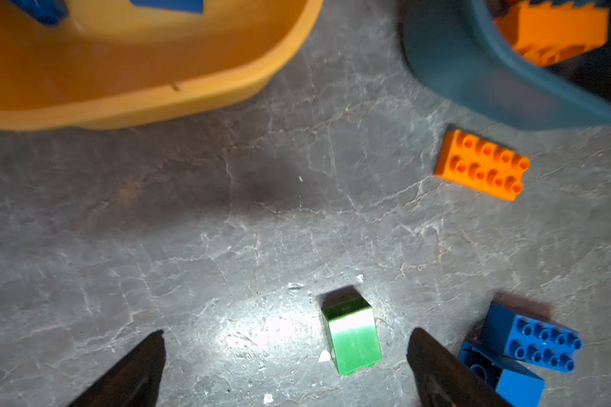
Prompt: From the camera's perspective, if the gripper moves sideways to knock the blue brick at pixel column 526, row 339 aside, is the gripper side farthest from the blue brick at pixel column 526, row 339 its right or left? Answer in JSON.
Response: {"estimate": "left"}

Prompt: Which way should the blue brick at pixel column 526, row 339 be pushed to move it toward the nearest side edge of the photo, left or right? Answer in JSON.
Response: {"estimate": "right"}

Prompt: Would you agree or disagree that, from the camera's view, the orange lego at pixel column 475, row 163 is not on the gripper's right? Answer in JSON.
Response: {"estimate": "disagree"}

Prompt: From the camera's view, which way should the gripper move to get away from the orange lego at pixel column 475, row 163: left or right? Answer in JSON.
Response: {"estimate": "left"}

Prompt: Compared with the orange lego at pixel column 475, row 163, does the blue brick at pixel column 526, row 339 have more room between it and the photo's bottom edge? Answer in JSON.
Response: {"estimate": "no"}

